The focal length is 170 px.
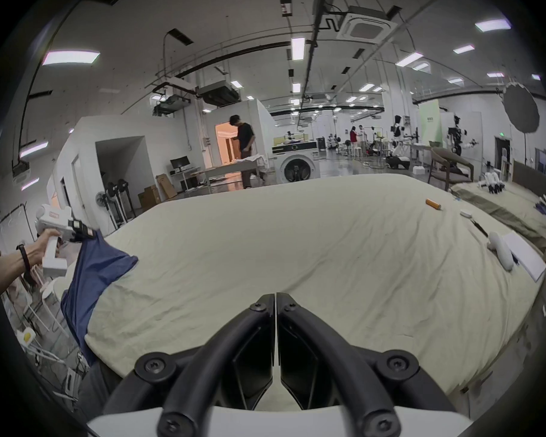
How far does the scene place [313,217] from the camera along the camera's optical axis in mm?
560

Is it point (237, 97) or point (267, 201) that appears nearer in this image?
point (267, 201)

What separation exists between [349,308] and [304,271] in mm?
123

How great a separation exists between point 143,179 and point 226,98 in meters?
4.201

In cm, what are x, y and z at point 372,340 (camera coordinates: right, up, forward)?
(13.4, -16.7, 16.7)

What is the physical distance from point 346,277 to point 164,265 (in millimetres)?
485

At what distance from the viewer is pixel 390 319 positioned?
186mm

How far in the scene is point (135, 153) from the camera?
4350 millimetres

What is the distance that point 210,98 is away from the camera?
4.984 m

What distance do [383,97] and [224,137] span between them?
712.1 cm

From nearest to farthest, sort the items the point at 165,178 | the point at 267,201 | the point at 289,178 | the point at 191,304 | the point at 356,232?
the point at 191,304
the point at 356,232
the point at 267,201
the point at 289,178
the point at 165,178

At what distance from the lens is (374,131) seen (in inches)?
255.74

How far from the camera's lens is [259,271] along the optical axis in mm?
362

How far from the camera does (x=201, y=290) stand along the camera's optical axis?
12.81 inches

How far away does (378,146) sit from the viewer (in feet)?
21.626

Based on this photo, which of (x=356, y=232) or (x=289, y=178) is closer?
(x=356, y=232)

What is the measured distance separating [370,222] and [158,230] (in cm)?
88.9

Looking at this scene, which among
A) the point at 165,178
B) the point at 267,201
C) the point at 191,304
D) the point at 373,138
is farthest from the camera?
the point at 373,138

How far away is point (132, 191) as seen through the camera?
488.1 centimetres

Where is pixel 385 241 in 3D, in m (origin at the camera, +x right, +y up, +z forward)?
(0.277, -0.056, 0.358)

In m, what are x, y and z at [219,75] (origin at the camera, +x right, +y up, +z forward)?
(-2.663, 6.979, 6.188)

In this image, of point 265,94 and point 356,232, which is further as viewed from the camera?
point 265,94

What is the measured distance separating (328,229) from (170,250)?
51.7 centimetres
